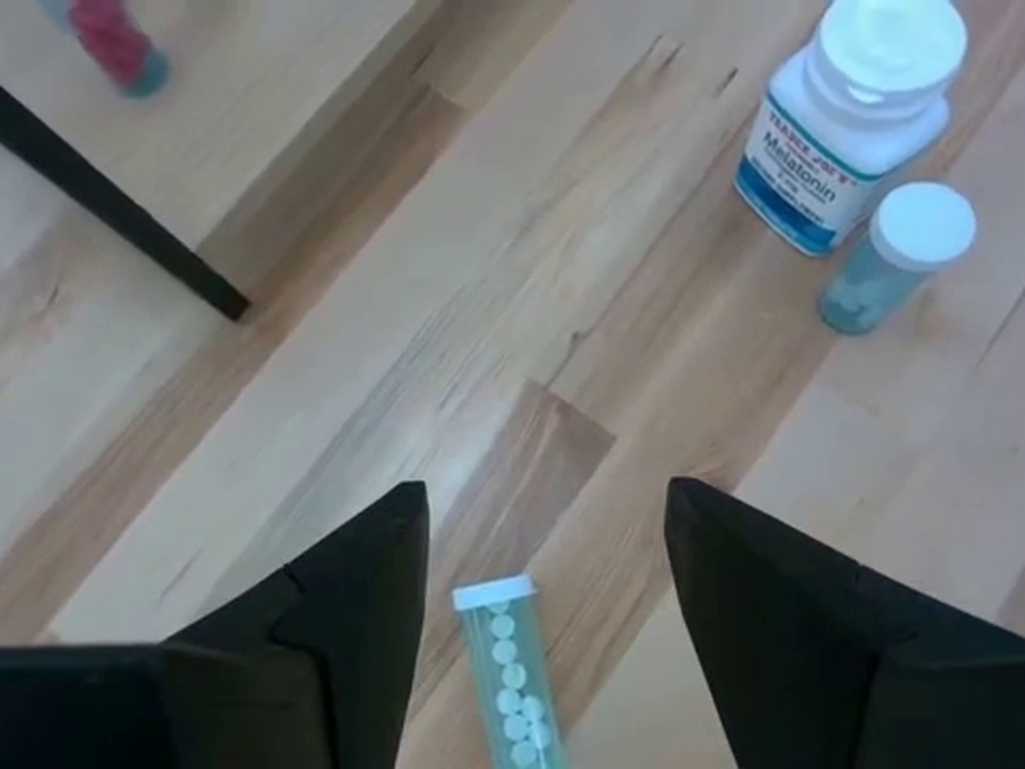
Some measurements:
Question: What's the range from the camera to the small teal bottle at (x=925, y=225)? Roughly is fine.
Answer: 20 centimetres.

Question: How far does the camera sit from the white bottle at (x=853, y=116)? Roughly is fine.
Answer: 20 centimetres.

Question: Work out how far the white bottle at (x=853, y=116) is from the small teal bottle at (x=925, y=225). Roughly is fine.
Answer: 4 centimetres.

